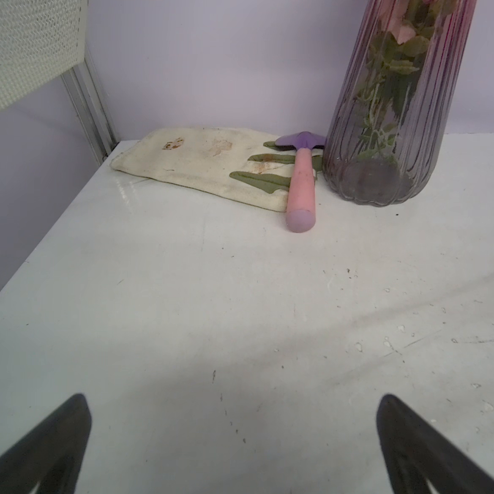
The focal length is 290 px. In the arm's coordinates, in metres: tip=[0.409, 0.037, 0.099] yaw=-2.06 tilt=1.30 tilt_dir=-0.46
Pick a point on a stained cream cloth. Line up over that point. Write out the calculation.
Stained cream cloth: pixel (197, 162)
Going straight down, the gripper lands at: (249, 478)
Gap right in the picture ≈ -0.048 m
Gap up in the picture ≈ 0.293 m
Picture right, in the arm's axes = (cos(yaw), sin(yaw)) = (cos(-2.06), sin(-2.06)) = (-0.470, -0.883)
Picture up, in the arm's axes = (-sin(yaw), cos(yaw)) = (0.883, -0.470)
Move = gap right × picture right + gap up × picture up = -0.048 × (-0.470, -0.883) + 0.293 × (0.883, -0.470) = (0.281, -0.095) m
New position = tip + move = (0.409, 0.037) + (0.281, -0.095) = (0.690, -0.058) m
Length of the move = √(0.281² + (-0.095)²) = 0.297 m
Lined up to begin with (within 0.02 m)? 0.297 ≥ 0.02, so no
